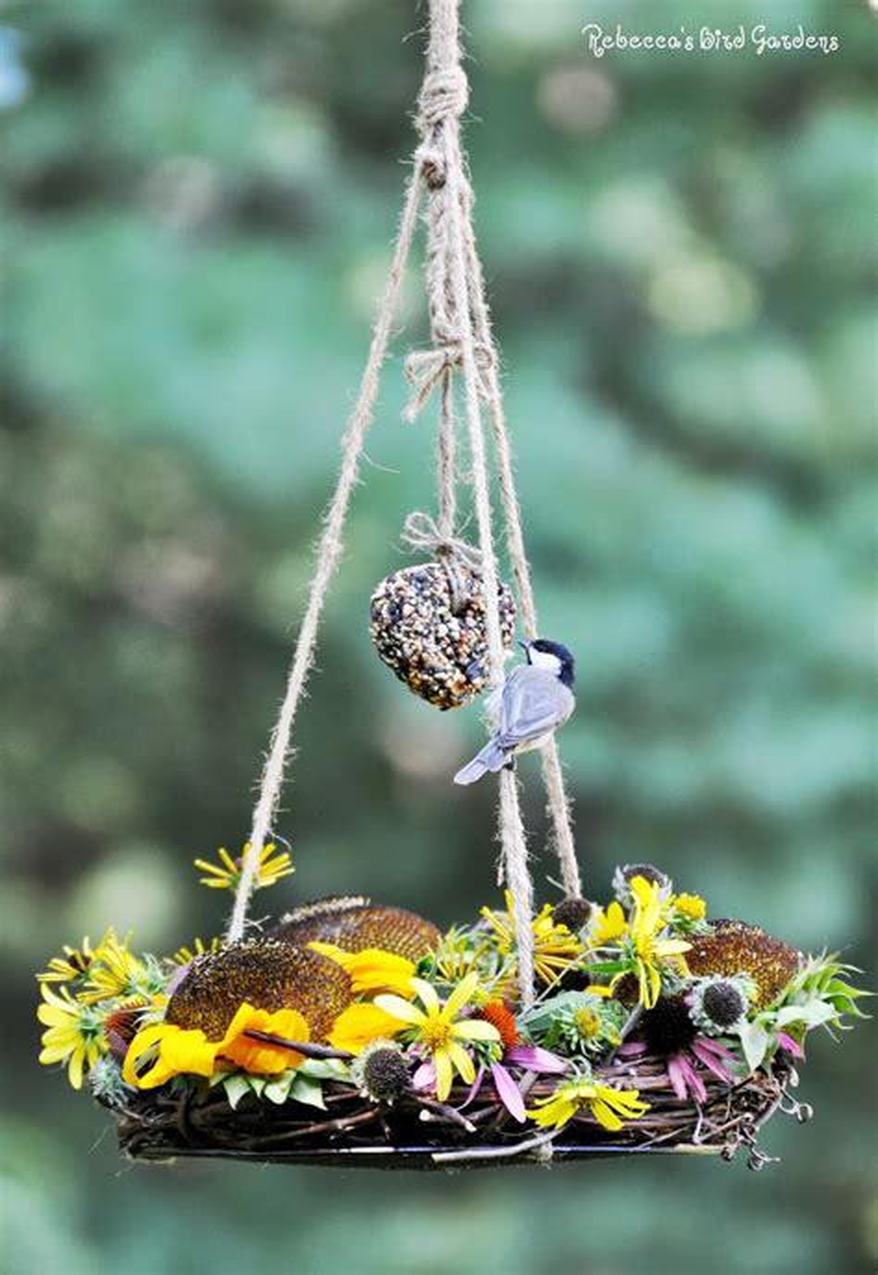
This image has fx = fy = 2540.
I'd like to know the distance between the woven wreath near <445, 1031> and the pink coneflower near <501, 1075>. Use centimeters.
~4.5 centimeters
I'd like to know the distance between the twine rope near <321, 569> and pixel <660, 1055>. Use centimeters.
~43.9 centimeters
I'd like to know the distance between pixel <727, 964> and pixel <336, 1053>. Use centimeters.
~28.3 centimeters
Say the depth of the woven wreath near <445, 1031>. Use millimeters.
~1569 millimeters
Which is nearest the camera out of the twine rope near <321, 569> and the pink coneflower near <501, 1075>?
the pink coneflower
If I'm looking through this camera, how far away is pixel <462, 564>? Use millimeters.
~1898 millimeters
